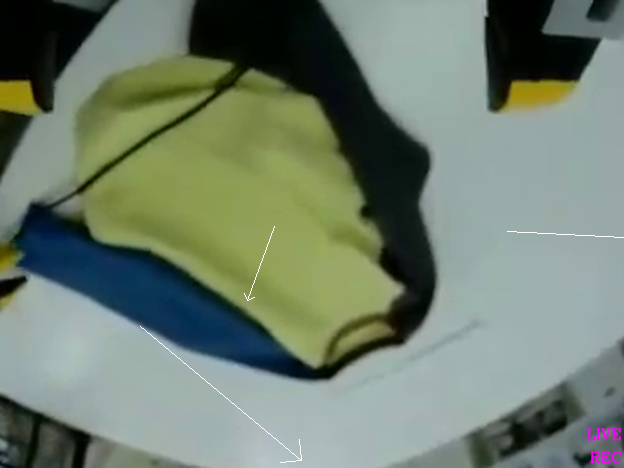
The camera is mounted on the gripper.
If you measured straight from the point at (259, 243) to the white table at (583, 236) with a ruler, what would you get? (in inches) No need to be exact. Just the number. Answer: 18
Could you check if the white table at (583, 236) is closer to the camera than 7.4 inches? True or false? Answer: False
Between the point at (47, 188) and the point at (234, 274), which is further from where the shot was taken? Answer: point at (234, 274)
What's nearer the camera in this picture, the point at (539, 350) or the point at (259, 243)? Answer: point at (259, 243)
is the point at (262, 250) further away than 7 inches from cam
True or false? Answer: True
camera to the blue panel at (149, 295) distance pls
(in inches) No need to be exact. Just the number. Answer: 14
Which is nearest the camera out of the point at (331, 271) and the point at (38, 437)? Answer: point at (331, 271)
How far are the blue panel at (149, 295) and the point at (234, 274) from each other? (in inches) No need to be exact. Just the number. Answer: 4
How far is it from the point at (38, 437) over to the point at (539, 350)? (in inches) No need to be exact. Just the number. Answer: 81
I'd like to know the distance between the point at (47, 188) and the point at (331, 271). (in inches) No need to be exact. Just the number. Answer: 11
